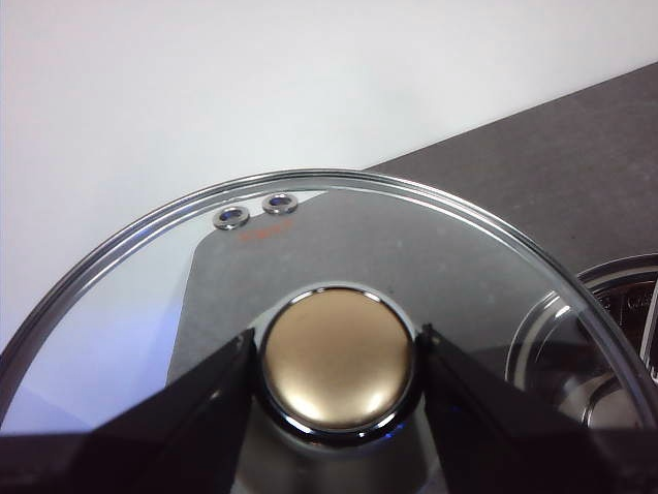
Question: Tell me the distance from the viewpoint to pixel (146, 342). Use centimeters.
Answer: 18.0 centimeters

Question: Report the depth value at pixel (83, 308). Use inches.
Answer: 6.9 inches

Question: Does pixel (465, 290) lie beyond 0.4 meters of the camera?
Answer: No

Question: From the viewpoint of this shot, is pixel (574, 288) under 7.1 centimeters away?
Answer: No

